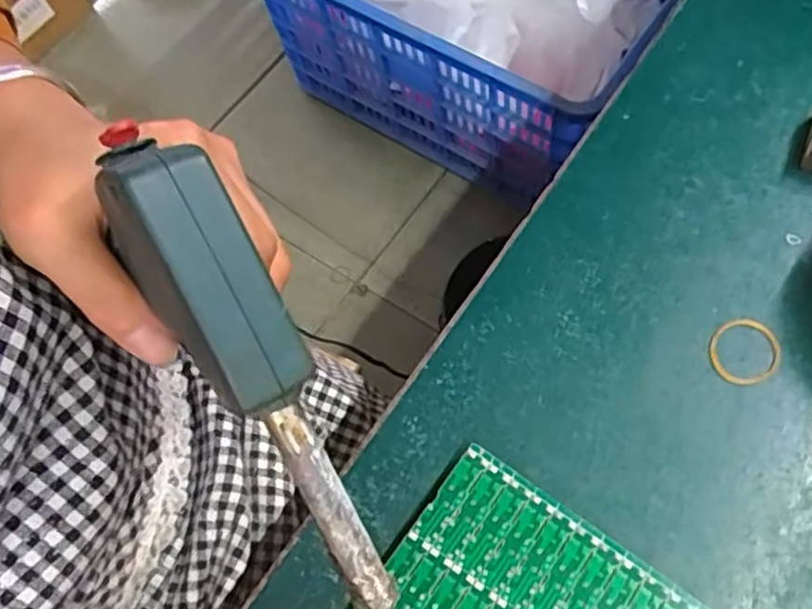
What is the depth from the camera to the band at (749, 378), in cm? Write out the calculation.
Opposite edges: (707, 352), (781, 352)
True span across the line of sight ~ 3.3 cm
Apparent span = 781 - 707 = 74 px
Focal length ~ 700 px
Distance = focal length * true span / apparent span = 700 * 3.3 / 74 = 31.2 cm
